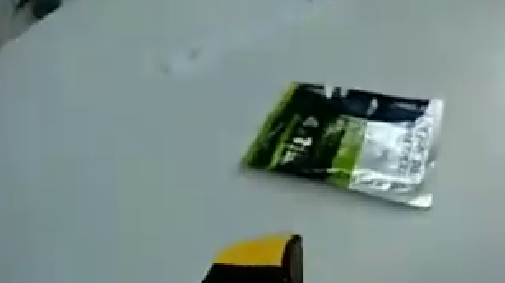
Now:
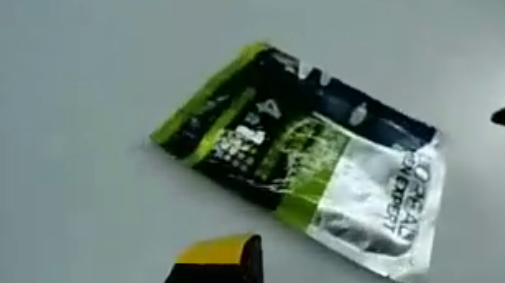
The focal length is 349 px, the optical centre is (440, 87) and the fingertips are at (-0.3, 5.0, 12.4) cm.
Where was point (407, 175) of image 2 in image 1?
[411, 137]
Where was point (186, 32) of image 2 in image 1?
[242, 93]
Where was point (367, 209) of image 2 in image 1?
[386, 164]
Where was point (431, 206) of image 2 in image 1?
[431, 153]
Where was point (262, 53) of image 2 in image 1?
[298, 89]
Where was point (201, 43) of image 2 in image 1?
[255, 97]
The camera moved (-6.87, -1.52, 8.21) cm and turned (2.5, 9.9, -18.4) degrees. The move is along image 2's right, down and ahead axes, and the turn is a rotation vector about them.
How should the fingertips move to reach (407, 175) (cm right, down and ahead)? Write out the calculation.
Match in image 1: (411, 137)
Lens distortion: small
Corrected for the turn = (411, 137) rotated by (-2.5, -9.9, 18.4) degrees = (332, 132)
Shift in x = 332 - 407 = -75 px
Pixels from centre = 332 - 440 = -108 px
Depth = (focal length * move right - pixels from centre * move ahead) / shift = (349 * (-6.87) - (-108) * 8.21) / (-75) = (-2397.63 - (-886.68)) / (-75) = -1510.95 / (-75) = 20.1 cm
Right of the camera ≈ -2.0 cm
Down from the camera ≈ 5.2 cm
From the fingertips = (right, down, depth) - fingertips = (-2.0, 5.2, 20.1) - (-0.3, 5.0, 12.4) = (-1.7, 0.2, 7.7) cm
Would closing now pinch that exact spot? no
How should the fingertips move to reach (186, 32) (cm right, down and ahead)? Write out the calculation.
Match in image 1: (242, 93)
Lens distortion: too large to triangulate
Estimated depth ≈ 19.2 cm
Right of the camera ≈ -17.6 cm
Down from the camera ≈ -3.9 cm
From the fingertips = (right, down, depth) - fingertips = (-17.6, -3.9, 19.2) - (-0.3, 5.0, 12.4) = (-17.3, -8.9, 6.8) cm
Would closing now pinch that exact spot? no
